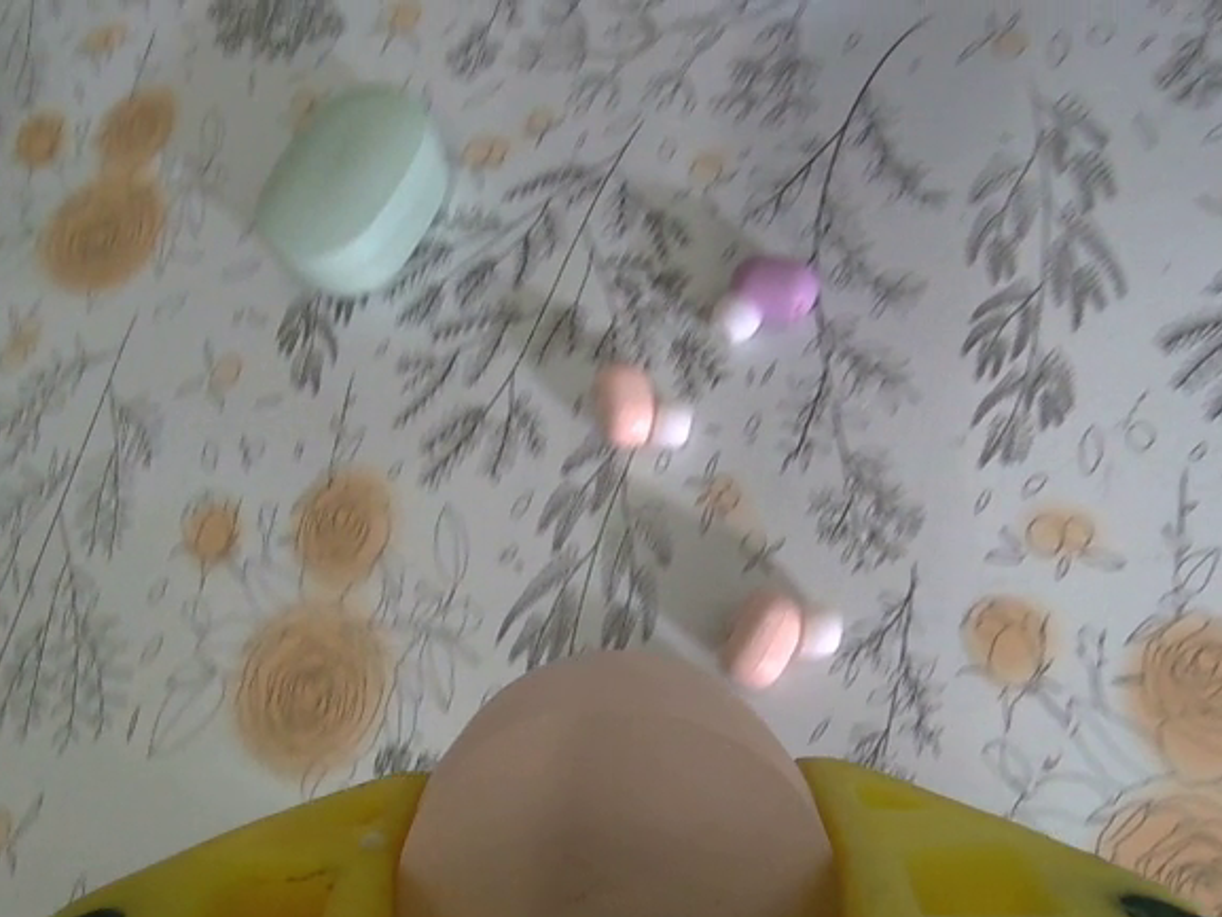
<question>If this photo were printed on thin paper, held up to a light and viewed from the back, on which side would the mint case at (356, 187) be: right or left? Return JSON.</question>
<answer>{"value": "right"}</answer>
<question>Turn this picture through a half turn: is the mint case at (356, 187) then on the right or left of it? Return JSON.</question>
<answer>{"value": "right"}</answer>
